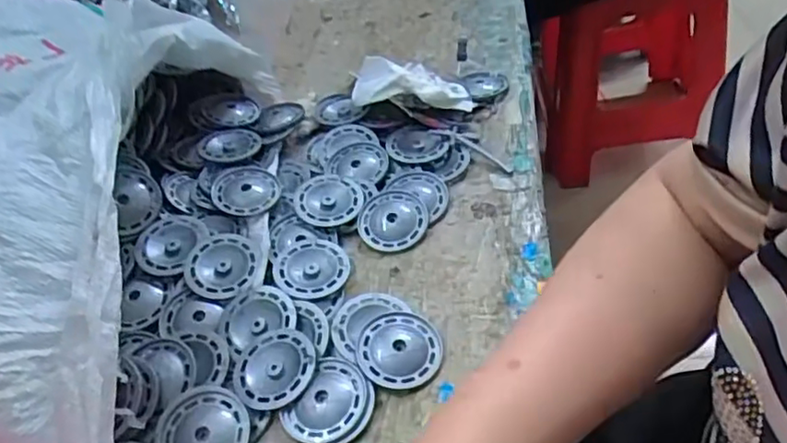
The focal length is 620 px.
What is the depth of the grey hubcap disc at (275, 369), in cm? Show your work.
Edges: (233, 370), (314, 369)
Physical span ≈ 5.4 cm
Span in the image = √((314 − 233)² + (370 − 369)²) = 81 px
Distance from the camera = focal length × physical span / span in the image = 620 × 5.4 / 81 = 41.3 cm
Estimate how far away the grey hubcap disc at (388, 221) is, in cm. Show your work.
Edges: (357, 221), (429, 221)
Physical span ≈ 5.9 cm
Span in the image = 429 − 357 = 72 px
Distance from the camera = focal length × physical span / span in the image = 620 × 5.9 / 72 = 50.8 cm
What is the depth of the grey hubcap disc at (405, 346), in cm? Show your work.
Edges: (356, 350), (443, 350)
Physical span ≈ 5.9 cm
Span in the image = 443 − 356 = 87 px
Distance from the camera = focal length × physical span / span in the image = 620 × 5.9 / 87 = 42.0 cm
